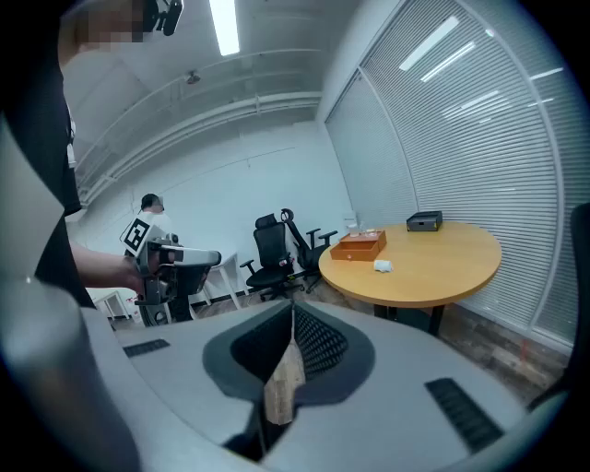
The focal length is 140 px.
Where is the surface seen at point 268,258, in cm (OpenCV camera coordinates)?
(-37.7, 34.6, 187.9)

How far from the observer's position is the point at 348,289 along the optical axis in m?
0.453

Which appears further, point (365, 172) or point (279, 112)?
point (279, 112)

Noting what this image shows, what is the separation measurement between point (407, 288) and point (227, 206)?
2.285 meters

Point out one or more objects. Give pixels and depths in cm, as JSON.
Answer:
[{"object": "box", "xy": [360, 245], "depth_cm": 74.1}]

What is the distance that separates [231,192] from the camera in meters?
2.031

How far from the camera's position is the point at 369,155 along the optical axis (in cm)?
134.5

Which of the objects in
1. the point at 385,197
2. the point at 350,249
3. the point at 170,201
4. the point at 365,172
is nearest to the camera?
the point at 350,249

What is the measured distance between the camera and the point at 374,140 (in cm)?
117.5

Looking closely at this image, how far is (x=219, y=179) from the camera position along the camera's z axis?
1995 mm

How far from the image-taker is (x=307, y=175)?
212.7 centimetres

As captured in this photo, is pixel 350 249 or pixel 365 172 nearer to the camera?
pixel 350 249

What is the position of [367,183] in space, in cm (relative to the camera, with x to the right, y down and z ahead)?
(87.8, -61.2, 155.6)

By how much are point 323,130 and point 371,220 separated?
1.669 meters

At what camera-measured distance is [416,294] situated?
30.5 cm

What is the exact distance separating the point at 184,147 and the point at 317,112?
242.3 cm

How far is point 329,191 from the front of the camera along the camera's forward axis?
217.1 centimetres

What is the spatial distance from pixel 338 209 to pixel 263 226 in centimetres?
123.0
